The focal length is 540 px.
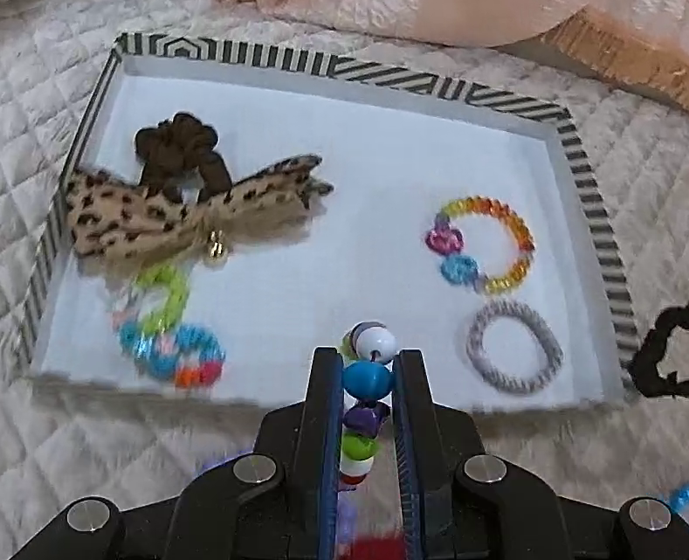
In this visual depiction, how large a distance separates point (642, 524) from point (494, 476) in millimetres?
24

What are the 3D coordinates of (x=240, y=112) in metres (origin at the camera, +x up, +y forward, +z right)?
(0.110, 0.341, -0.069)

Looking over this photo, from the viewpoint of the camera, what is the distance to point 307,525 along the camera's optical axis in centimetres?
7.3

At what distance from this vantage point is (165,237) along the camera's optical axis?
0.261m

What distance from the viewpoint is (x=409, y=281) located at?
1.021ft

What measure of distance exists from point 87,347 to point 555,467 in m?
0.261

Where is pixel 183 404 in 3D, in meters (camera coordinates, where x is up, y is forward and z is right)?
(-0.058, 0.238, -0.074)

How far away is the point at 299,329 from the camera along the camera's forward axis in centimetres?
28.2

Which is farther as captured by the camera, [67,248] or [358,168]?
[358,168]

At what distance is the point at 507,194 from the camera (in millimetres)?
361

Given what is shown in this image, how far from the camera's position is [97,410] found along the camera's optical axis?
0.791 feet

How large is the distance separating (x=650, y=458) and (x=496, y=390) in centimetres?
12.1

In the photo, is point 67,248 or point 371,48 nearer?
point 67,248

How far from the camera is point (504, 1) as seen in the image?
0.382 meters

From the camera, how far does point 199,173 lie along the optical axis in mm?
297

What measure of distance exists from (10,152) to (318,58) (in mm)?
215

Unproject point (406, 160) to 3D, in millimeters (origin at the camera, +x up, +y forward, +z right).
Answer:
(80, 353, 41)

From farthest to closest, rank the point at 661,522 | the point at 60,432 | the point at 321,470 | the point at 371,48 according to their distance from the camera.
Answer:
1. the point at 371,48
2. the point at 60,432
3. the point at 321,470
4. the point at 661,522

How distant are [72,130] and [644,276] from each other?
419 millimetres

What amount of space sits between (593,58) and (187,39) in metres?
0.352

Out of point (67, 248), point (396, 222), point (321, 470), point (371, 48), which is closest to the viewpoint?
point (321, 470)

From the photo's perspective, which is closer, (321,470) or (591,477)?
(321,470)

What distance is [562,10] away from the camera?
0.380 metres
